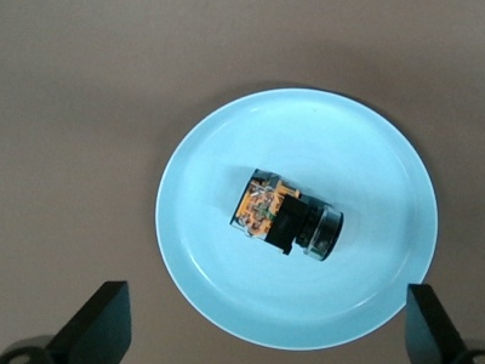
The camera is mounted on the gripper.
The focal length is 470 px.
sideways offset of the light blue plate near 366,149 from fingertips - 2 in right
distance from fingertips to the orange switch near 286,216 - 5 in
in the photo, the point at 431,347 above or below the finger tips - below
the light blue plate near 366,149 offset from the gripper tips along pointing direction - 6 in
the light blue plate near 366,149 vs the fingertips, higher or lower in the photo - higher
